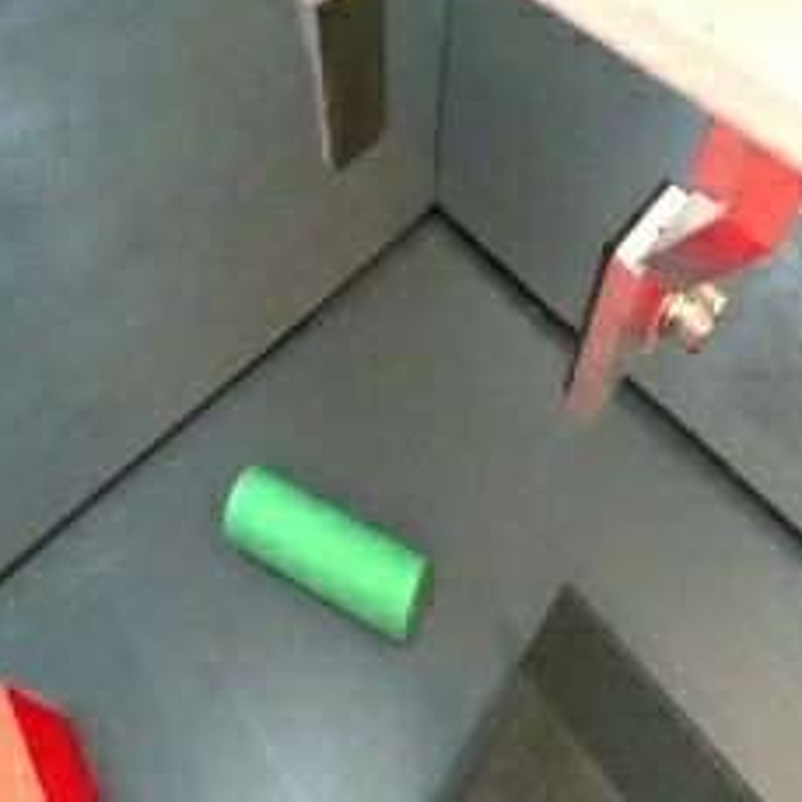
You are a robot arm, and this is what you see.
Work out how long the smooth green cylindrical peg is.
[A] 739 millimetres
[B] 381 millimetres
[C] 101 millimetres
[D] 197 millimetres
[C] 101 millimetres
